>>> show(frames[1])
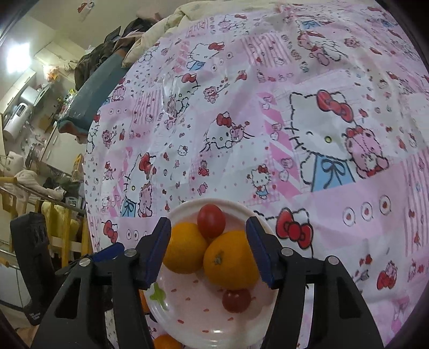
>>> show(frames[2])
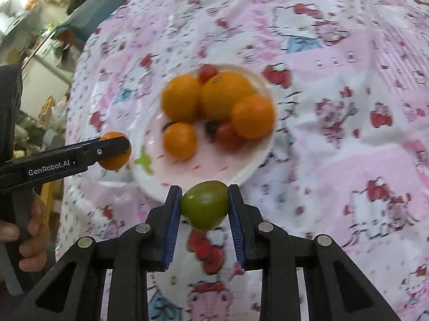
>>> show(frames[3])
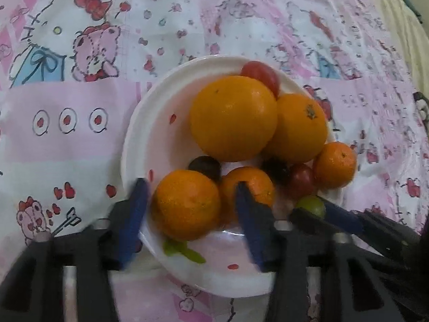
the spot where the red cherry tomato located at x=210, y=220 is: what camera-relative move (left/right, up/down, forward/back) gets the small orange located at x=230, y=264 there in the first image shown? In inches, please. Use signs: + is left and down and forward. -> (0.6, -1.2, 1.6)
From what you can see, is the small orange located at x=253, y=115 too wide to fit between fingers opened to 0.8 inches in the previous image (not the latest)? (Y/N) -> Y
